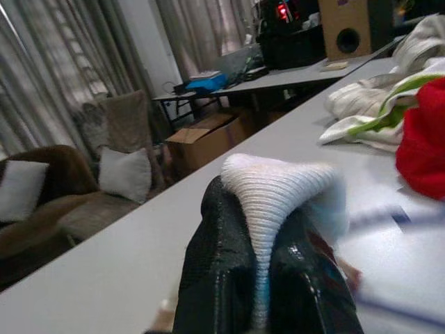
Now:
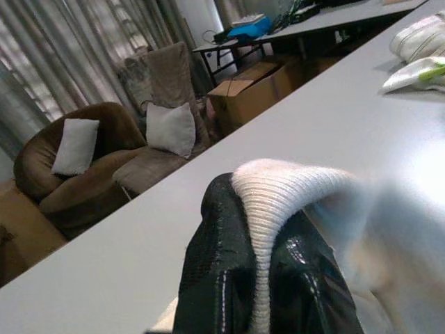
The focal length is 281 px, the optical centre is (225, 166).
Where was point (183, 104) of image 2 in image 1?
[139, 150]
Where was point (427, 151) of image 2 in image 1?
[356, 194]
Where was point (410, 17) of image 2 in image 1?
[340, 83]
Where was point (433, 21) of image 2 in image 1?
[356, 87]
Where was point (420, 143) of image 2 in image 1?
[350, 188]
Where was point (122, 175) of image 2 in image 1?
[68, 222]
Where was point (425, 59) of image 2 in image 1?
[351, 117]
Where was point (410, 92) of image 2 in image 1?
[342, 144]
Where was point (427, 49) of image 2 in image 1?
[353, 109]
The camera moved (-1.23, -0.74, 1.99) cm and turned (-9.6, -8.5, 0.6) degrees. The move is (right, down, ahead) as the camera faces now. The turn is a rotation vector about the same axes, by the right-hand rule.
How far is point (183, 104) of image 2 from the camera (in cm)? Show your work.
Match in image 1: (139, 150)
Lens distortion: small
With the camera's turn undone = (139, 150) rotated by (9.6, 8.5, -0.6) degrees = (181, 104)
Parallax in x = 181 - 183 = -2 px, too small to triangulate
Estimated depth ≈ 130.0 cm
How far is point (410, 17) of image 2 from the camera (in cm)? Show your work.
Match in image 1: (340, 83)
Lens distortion: small
With the camera's turn undone = (340, 83) rotated by (9.6, 8.5, -0.6) degrees = (402, 18)
Parallax in x = 402 - 410 = -8 px, too small to triangulate
Estimated depth ≈ 83.6 cm
